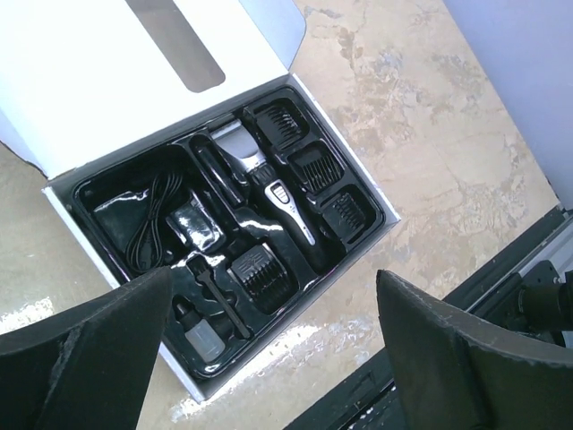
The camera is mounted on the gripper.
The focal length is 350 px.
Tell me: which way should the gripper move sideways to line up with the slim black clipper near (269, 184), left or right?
Left.
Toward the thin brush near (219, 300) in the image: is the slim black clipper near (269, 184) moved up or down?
Down.
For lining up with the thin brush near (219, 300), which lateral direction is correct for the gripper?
Left.
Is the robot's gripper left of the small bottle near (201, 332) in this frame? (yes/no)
No.
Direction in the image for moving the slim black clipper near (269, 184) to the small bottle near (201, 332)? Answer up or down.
Down.
